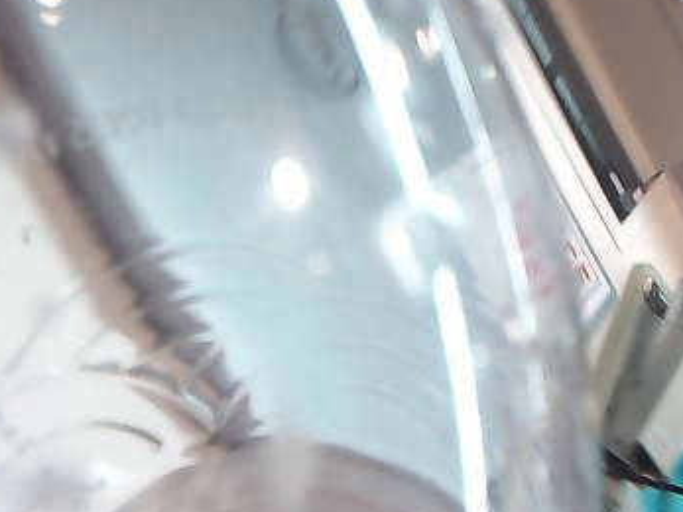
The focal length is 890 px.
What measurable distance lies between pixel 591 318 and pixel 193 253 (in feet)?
0.79

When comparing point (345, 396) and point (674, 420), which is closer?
point (345, 396)

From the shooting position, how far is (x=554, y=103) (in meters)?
0.49

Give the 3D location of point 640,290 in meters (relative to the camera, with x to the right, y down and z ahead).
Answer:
(0.160, 0.019, 0.472)

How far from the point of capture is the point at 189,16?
28.3 cm

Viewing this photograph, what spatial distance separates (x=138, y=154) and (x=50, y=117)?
0.03 meters

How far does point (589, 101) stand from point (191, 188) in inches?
13.36

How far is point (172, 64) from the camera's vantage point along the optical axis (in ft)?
0.90

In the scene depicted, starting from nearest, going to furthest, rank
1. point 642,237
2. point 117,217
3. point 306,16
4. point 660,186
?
point 117,217, point 306,16, point 642,237, point 660,186

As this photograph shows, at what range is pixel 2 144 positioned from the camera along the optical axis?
0.805ft

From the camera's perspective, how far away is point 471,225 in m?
0.35

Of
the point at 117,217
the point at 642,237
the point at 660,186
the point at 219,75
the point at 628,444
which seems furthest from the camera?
the point at 660,186

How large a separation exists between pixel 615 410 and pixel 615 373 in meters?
0.03

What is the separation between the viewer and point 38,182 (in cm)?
24.9

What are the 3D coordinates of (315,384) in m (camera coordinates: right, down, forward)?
(-0.008, 0.038, 0.268)

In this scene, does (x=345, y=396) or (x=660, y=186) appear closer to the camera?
(x=345, y=396)

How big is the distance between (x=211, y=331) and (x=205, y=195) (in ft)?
0.14

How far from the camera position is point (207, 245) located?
265 millimetres

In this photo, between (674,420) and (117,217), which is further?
(674,420)

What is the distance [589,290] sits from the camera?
443 millimetres

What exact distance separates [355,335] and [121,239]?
0.08 meters

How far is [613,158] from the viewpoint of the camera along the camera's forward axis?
0.52 meters

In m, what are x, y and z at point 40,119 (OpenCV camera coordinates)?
(-0.083, -0.038, 0.252)
